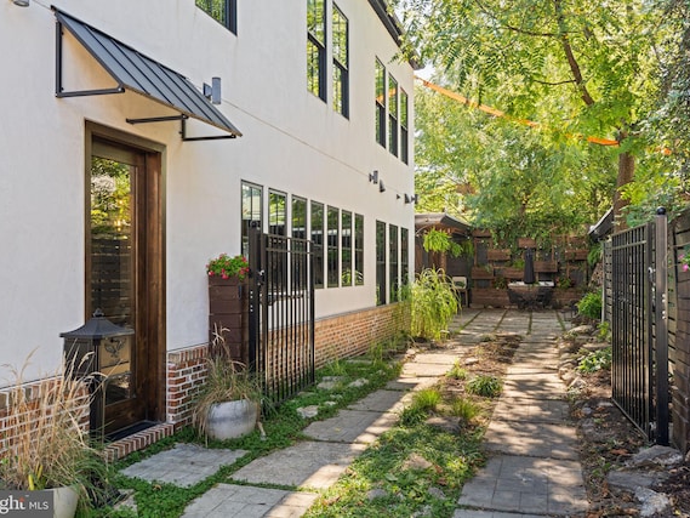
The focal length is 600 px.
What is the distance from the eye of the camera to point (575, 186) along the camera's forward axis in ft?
63.0

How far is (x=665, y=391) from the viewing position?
4.41 m

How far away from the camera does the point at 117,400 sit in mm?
4620

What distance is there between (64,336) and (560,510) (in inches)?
123

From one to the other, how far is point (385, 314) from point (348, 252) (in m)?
2.32

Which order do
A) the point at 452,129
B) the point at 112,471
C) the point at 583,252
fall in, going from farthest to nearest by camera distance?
the point at 452,129
the point at 583,252
the point at 112,471

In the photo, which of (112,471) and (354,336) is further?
(354,336)

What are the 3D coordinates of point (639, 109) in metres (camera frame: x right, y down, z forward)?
(3.79, -1.92, 7.63)

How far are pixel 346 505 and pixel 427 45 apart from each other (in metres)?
6.88

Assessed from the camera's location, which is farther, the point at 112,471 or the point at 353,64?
the point at 353,64

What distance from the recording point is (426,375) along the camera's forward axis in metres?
8.14

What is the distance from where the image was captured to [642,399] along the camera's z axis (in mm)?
4836

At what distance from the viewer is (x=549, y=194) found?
61.4 feet

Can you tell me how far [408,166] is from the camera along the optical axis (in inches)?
576

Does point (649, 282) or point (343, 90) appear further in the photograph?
point (343, 90)

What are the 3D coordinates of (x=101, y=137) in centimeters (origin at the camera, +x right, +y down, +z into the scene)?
(-178, -89, 442)

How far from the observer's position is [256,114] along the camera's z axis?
6565 mm

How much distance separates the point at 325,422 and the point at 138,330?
77.3 inches

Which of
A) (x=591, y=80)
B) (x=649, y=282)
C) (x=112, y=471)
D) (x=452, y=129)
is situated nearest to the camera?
(x=112, y=471)

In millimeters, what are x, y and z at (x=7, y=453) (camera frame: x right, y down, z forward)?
(-1779, 1024, 3203)

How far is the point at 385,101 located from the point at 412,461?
30.2 ft

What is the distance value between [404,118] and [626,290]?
382 inches

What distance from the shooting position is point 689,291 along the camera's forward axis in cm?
411
